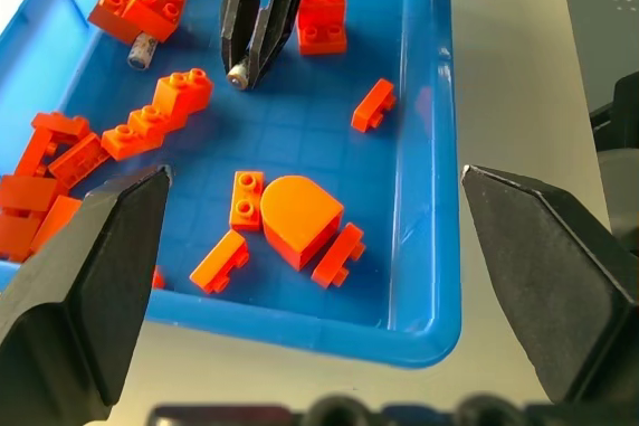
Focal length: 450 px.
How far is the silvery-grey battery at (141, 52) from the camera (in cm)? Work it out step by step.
Actual size ≈ 2.3 cm
Opposite edges: (135, 69), (148, 34)
Size in pixels = √((148 - 135)² + (69 - 34)²) = 37 px
Depth = focal length × actual size / size in pixels = 450 × 2.3 / 37 = 28.0 cm
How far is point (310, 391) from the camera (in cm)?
18.5
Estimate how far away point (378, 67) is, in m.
0.27
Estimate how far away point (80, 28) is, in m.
0.27
